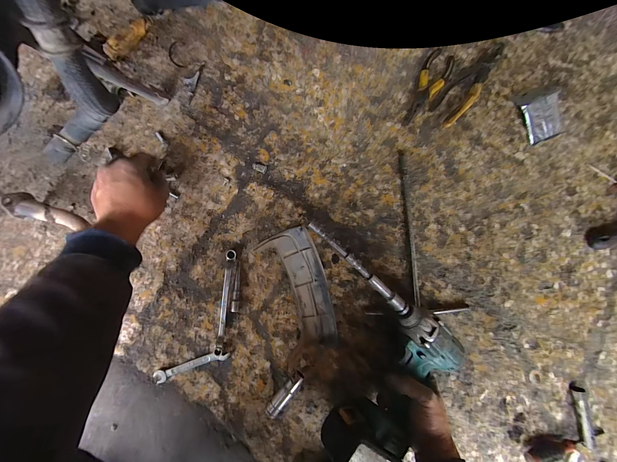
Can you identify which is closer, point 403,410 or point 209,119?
point 403,410

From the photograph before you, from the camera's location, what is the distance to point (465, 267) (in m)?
0.481

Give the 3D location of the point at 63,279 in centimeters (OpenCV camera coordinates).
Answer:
(-21.6, 4.3, 23.2)

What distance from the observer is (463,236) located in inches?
19.10

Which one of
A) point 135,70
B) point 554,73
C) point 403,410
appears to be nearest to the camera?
point 403,410

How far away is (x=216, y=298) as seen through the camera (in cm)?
43.7

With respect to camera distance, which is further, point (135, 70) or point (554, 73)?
point (554, 73)

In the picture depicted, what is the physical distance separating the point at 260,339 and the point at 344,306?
151mm

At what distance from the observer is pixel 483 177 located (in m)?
0.497

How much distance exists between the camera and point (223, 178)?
0.453 metres

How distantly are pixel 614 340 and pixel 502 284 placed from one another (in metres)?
0.254

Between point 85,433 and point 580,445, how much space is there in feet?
2.737

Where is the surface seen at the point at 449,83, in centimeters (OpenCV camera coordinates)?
(27.0, -28.1, 50.1)

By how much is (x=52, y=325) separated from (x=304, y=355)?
33.4cm

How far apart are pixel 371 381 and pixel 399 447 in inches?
3.81

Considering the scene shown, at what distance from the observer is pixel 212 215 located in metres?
0.448

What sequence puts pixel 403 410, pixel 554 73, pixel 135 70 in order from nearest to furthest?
pixel 403 410, pixel 135 70, pixel 554 73

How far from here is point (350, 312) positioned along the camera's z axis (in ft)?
1.487

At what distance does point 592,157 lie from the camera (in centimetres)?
51.9

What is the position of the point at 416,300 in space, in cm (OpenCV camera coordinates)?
(18.8, 12.0, 45.6)

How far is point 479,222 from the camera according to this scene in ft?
1.605

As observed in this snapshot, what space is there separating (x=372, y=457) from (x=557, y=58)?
0.790 meters
